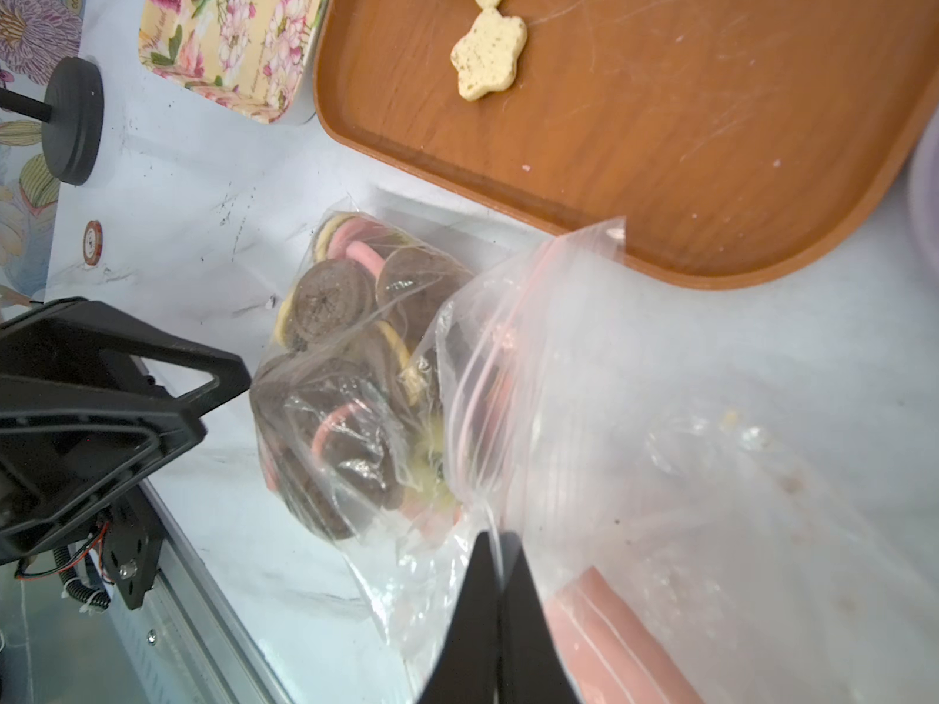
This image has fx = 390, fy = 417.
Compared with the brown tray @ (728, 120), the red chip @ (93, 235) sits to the left in the photo.
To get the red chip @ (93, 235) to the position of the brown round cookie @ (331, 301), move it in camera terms 0.322 m to the right, 0.077 m down and 0.231 m back.
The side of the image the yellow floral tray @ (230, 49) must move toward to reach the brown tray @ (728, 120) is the right.
